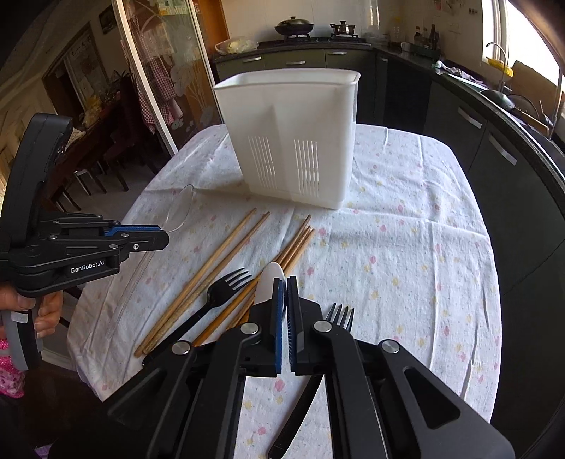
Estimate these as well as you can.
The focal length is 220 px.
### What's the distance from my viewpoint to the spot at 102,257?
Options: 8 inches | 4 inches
4 inches

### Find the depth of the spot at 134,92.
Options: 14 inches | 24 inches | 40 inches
40 inches

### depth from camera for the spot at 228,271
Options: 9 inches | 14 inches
9 inches

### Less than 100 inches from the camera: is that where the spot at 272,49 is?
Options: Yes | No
Yes

